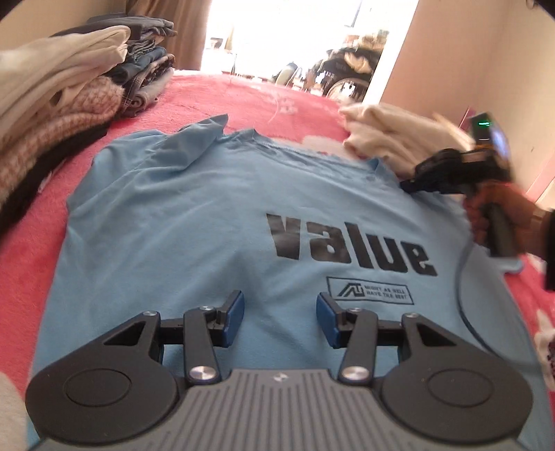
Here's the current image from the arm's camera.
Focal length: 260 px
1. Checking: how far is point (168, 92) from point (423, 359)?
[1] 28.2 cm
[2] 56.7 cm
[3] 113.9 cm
2
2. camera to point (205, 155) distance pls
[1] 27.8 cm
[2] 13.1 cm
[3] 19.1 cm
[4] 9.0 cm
1
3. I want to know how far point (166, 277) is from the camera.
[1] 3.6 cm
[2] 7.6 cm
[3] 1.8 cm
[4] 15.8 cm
4
